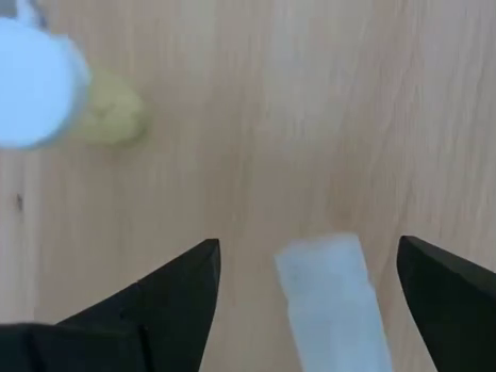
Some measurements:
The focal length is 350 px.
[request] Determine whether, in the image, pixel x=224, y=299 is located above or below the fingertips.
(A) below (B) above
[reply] (A) below
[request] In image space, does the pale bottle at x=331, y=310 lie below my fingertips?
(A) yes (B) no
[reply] (A) yes
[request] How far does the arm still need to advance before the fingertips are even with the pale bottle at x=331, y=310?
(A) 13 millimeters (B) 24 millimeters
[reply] (B) 24 millimeters
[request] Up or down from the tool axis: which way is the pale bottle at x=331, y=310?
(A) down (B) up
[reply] (A) down
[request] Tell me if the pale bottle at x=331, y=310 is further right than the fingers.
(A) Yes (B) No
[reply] (A) Yes
